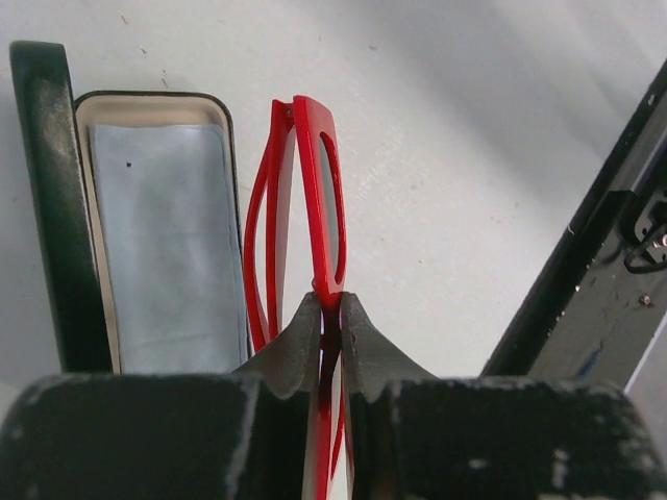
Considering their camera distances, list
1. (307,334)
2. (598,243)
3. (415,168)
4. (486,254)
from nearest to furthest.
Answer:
(307,334), (415,168), (486,254), (598,243)

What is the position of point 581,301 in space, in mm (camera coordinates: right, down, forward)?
(202, 40, 334)

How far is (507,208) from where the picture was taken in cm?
29.4

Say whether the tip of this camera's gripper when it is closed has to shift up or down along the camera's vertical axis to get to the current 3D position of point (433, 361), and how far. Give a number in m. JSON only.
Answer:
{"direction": "down", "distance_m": 0.059}

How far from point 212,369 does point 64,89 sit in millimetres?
156

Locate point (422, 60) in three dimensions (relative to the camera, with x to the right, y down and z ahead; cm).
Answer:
(5.3, -12.0, 25.2)

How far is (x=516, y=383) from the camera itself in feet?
0.113

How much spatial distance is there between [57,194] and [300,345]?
3.30 inches

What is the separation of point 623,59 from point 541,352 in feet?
0.793

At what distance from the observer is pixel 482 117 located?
0.274 metres

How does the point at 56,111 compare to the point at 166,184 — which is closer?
the point at 56,111

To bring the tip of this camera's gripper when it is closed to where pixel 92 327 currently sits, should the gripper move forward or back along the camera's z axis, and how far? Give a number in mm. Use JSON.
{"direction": "back", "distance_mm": 23}

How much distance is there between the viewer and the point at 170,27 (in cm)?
19.7

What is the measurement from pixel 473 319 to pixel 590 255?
0.125 meters

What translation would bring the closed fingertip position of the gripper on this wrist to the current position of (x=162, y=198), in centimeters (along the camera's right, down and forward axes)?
(-8.7, -4.5, 5.5)

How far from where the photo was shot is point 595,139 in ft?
1.047

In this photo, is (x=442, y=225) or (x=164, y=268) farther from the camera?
(x=442, y=225)

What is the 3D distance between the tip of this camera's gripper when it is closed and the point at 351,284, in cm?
10.4

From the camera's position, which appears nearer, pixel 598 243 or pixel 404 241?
pixel 404 241

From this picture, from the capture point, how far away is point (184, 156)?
0.673 feet

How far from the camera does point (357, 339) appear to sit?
0.104m

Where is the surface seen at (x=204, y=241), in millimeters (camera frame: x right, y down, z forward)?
(-70, -6, 215)

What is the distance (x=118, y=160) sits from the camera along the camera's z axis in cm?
19.3

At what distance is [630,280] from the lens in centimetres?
35.3

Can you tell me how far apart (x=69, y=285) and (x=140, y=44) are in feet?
0.431

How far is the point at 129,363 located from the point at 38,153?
0.130 m

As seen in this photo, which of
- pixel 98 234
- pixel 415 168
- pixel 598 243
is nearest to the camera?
pixel 98 234
